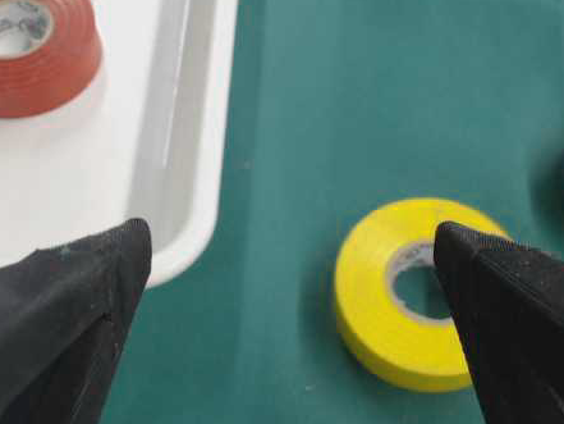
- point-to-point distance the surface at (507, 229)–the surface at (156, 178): 150 millimeters
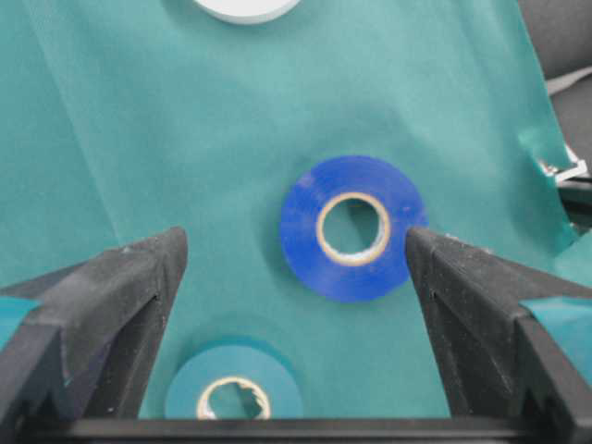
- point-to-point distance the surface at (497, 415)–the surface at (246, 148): 219 millimeters
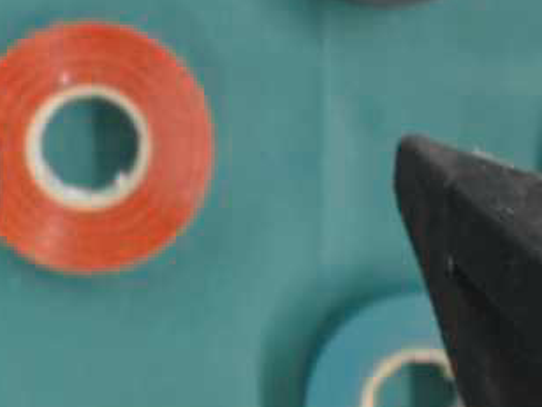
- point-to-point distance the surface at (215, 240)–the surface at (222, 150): 29 millimeters
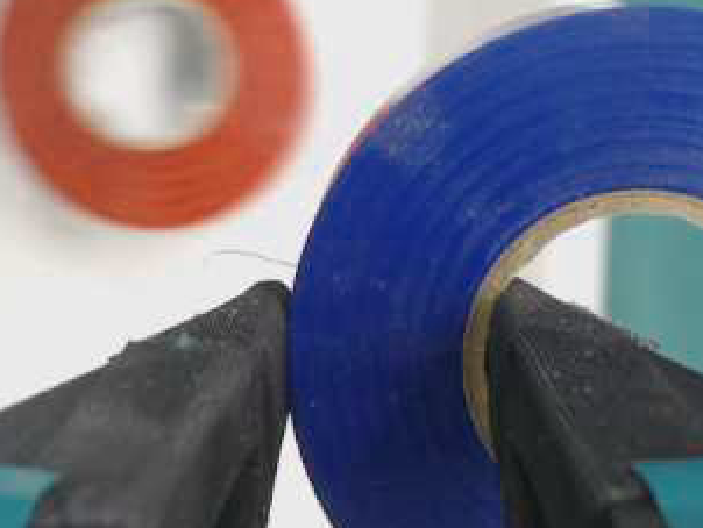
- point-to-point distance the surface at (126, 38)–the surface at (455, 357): 226 millimeters
